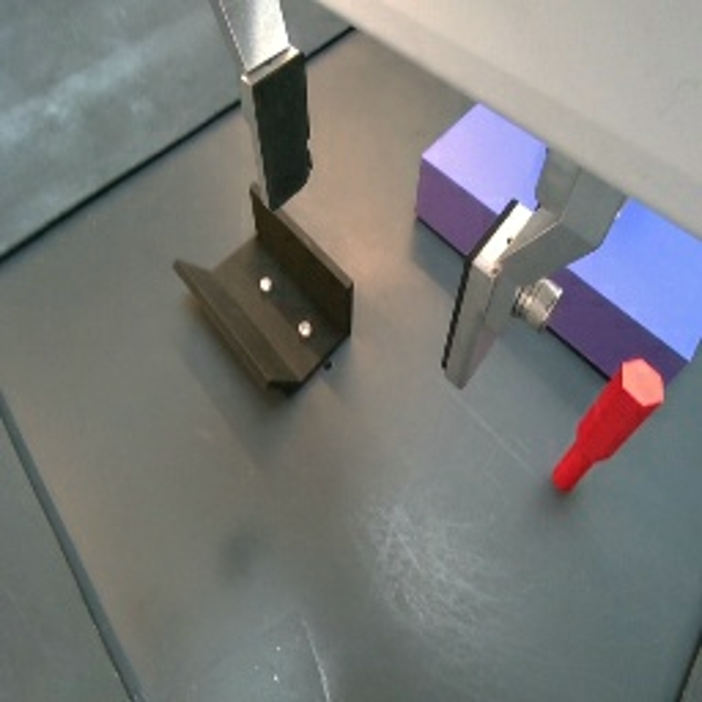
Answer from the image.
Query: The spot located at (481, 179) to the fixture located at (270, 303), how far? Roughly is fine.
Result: 8 inches.
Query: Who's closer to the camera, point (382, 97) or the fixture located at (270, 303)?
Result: The fixture located at (270, 303).
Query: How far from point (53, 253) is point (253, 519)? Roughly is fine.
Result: 11 inches.
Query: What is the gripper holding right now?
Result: The gripper isn't holding anything; its jaws are open and empty.
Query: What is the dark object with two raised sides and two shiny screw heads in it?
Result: It looks like a dark channel-shaped holder or bracket fixed down with two screws.
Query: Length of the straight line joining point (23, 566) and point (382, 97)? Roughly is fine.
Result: 19 inches.
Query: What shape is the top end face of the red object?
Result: A hexagon.
